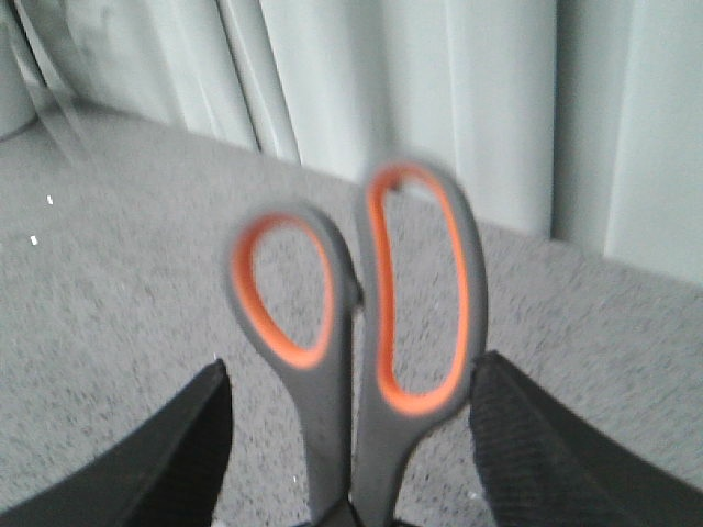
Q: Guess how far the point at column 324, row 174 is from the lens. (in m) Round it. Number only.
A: 0.55
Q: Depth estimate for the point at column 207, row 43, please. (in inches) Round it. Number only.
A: 22
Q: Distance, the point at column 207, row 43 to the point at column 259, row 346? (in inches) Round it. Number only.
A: 20
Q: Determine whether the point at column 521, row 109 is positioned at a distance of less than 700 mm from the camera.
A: yes
